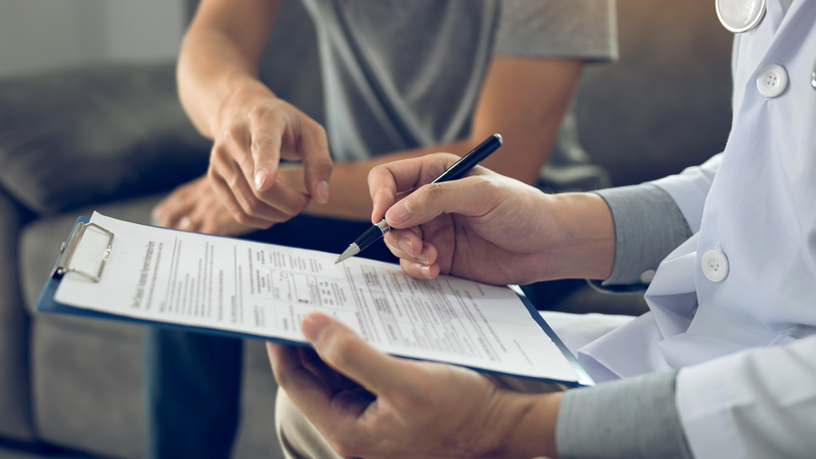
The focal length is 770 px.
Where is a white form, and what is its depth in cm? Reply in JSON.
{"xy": [306, 288], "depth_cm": 43.9}
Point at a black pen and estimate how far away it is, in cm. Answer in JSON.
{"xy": [445, 176], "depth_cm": 50.1}
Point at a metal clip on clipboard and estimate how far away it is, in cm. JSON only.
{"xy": [72, 248], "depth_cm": 41.2}
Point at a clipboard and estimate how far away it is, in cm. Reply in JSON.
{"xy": [98, 275], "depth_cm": 39.6}
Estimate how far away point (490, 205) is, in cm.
48.5
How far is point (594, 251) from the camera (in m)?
0.540
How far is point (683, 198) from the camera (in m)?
0.549
